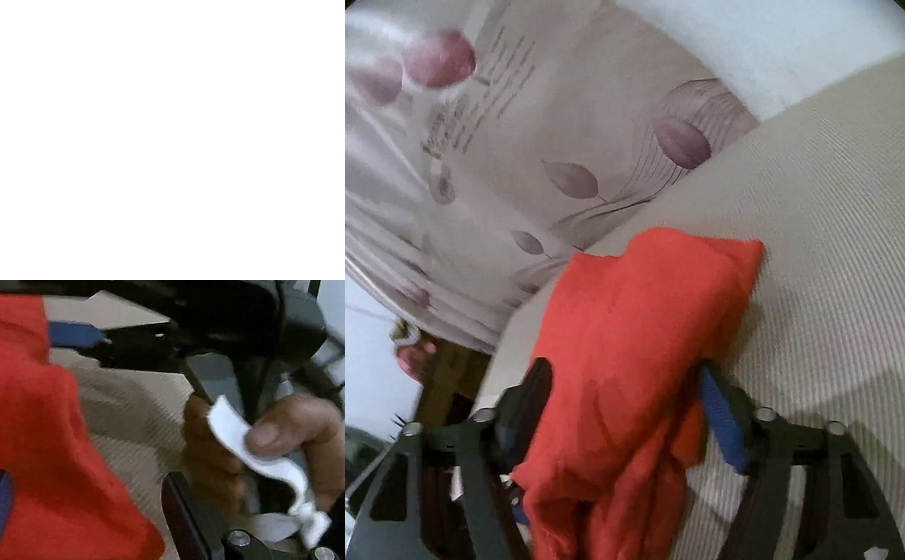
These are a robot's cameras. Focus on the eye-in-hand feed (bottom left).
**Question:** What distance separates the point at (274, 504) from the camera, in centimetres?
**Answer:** Looks like 16.8 centimetres.

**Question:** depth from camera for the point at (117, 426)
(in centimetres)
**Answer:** It's roughly 25.2 centimetres from the lens.

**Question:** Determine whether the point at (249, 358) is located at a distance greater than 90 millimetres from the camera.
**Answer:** yes

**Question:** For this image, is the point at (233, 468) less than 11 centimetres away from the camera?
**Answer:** no

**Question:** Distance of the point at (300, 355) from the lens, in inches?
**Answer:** Roughly 6.4 inches.

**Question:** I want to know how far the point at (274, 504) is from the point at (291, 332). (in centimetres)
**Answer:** I'd say 9.3 centimetres.

